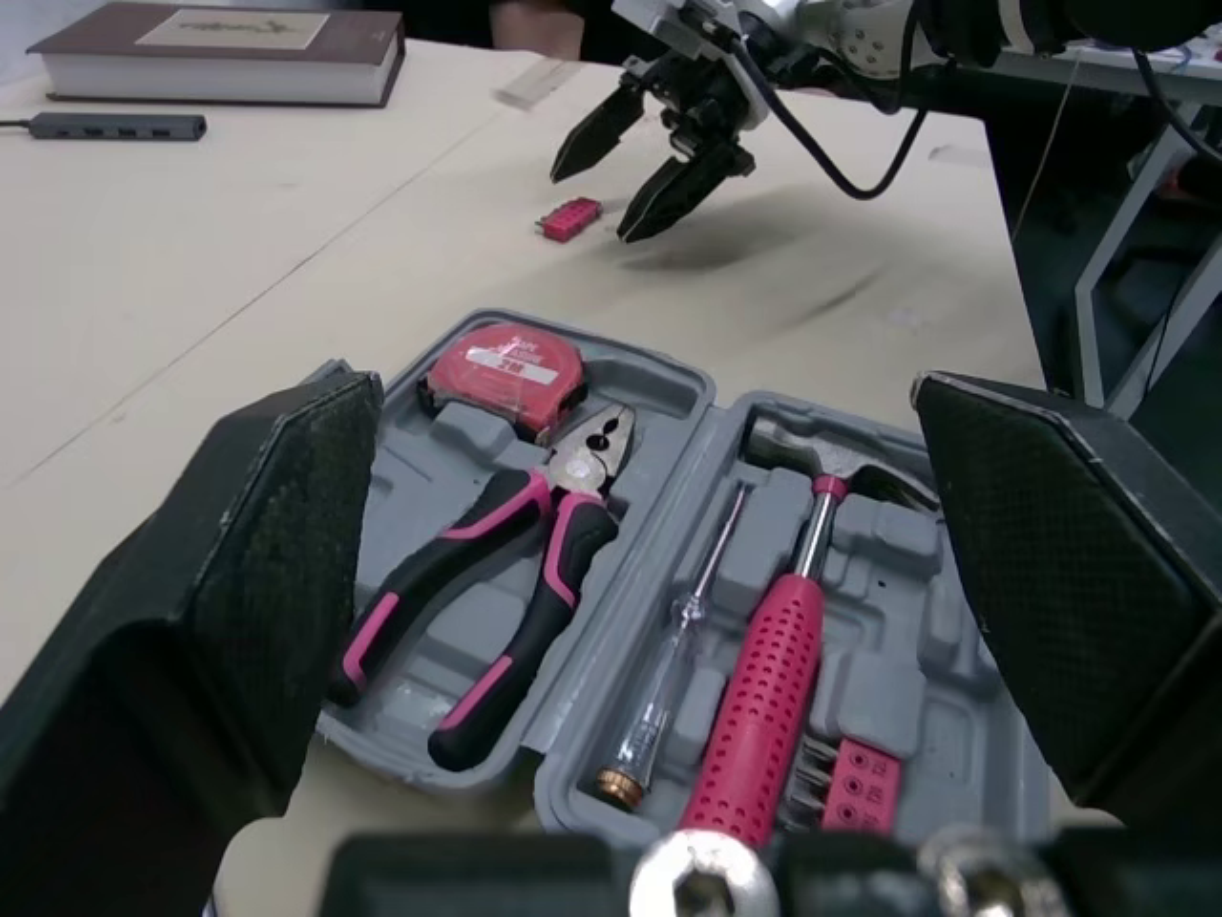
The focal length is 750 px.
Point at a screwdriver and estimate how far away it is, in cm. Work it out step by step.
Pixel: (757, 730)
Opposite edges: (742, 647), (816, 673)
Size in the image = sqrt((816 - 742)**2 + (673 - 647)**2) = 78 px
Actual size ~ 2.2 cm
Depth = focal length * actual size / size in the image = 750 * 2.2 / 78 = 21.2 cm
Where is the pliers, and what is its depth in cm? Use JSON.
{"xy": [566, 488], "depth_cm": 26.2}
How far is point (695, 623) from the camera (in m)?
0.23
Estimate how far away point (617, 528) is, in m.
0.25
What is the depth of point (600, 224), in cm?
48.2
